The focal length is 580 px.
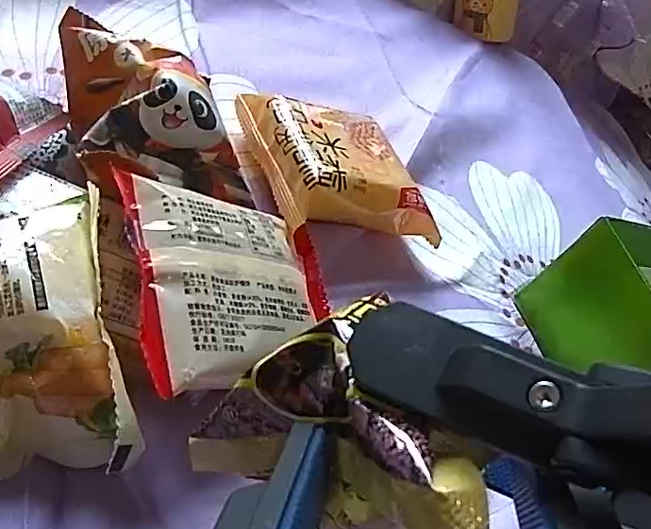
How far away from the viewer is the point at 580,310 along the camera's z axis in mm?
270

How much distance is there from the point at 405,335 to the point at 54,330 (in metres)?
0.090

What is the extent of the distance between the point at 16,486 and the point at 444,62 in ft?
1.404

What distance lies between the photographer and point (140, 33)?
0.926ft

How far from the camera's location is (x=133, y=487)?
0.155m

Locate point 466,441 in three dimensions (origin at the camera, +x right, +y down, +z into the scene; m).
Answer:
(0.024, 0.031, 0.097)

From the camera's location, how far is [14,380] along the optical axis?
0.135m

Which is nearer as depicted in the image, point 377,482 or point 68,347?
point 377,482

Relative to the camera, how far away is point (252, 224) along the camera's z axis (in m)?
0.205

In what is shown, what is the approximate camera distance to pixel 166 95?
0.189 m

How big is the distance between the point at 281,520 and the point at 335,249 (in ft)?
0.594

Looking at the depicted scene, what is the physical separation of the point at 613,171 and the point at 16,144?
56.8cm

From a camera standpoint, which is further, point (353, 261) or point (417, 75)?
point (417, 75)

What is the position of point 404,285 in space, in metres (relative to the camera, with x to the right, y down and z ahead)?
(0.037, 0.010, 0.268)

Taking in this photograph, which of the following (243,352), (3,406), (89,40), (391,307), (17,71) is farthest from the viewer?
(17,71)

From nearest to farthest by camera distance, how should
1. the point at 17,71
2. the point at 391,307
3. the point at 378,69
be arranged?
the point at 391,307 → the point at 17,71 → the point at 378,69

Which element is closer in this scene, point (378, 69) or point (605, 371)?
point (605, 371)

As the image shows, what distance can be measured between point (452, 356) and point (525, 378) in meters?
0.015

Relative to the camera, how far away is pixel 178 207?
17.9cm

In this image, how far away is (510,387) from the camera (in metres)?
0.090

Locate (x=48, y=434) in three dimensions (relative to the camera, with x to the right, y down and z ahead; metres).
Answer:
(-0.076, 0.043, 0.138)

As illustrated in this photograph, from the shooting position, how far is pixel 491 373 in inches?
3.65

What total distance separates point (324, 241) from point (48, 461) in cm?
15.0
